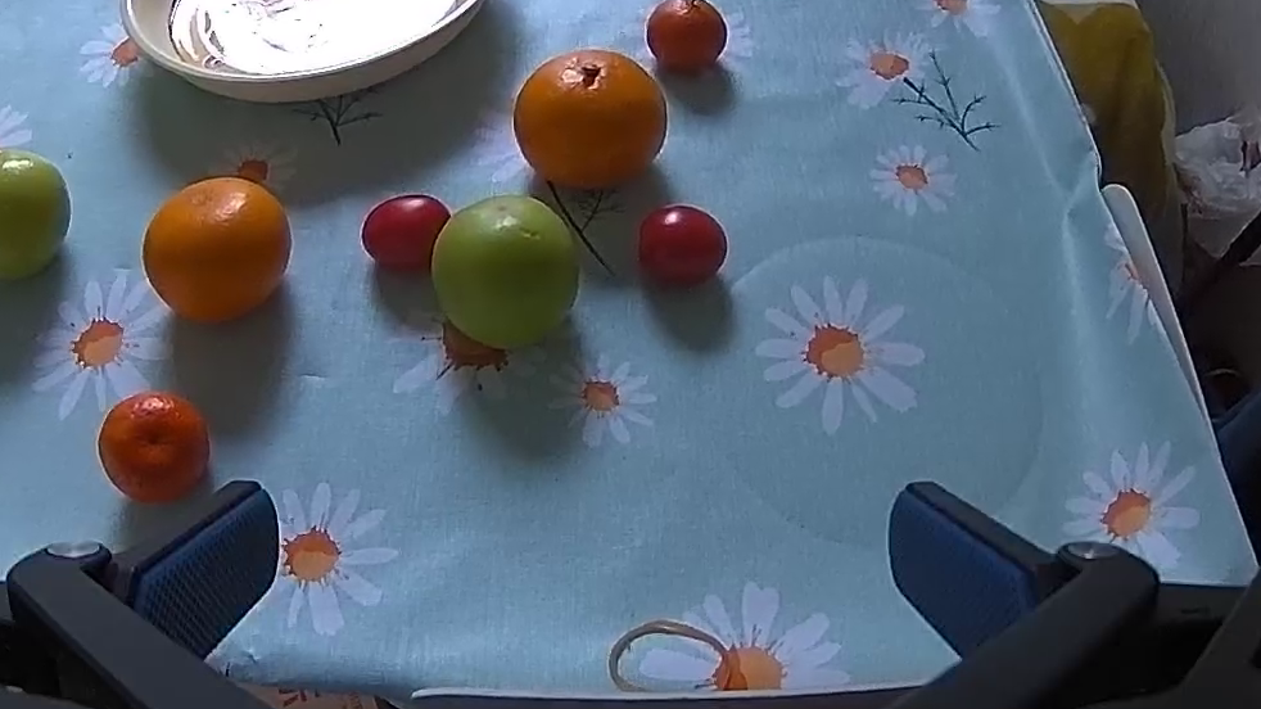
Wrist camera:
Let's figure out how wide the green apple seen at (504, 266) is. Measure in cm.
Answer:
Around 5.1 cm across.
